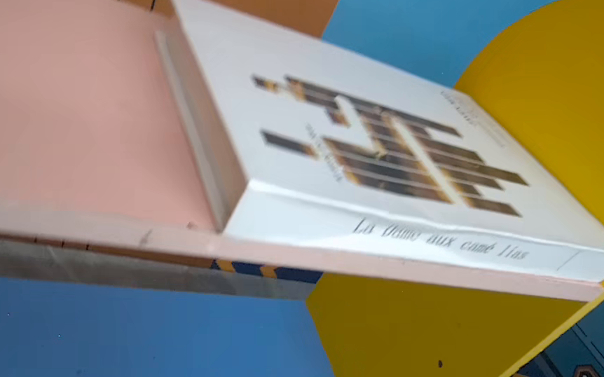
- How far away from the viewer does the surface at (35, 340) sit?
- 37.1 cm
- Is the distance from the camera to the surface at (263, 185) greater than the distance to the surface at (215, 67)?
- No
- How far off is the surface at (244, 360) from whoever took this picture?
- 46.8 cm
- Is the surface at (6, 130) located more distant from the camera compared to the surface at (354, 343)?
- No
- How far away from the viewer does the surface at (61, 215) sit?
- 14.5 cm
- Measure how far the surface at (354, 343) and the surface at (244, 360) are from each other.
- 11.8 cm
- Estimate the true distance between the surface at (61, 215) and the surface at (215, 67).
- 10.4 cm
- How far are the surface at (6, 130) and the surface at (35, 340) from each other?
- 28.5 cm
